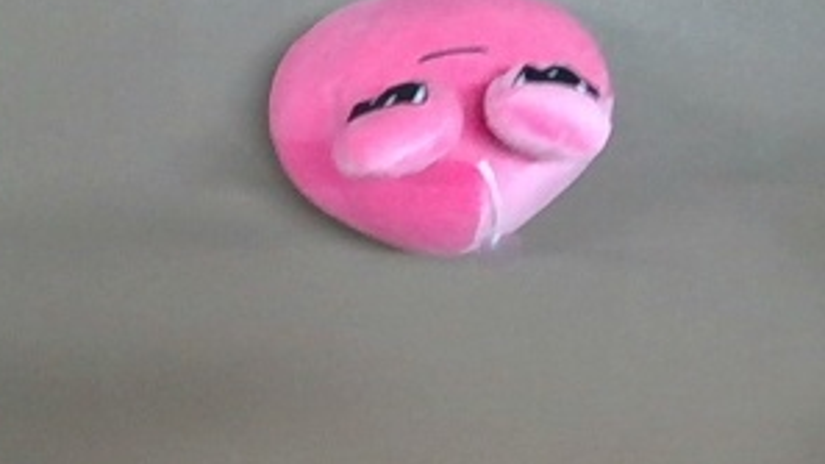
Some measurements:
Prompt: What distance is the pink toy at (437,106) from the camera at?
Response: About 19.1 inches from the camera.

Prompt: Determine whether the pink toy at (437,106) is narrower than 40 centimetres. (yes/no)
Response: yes

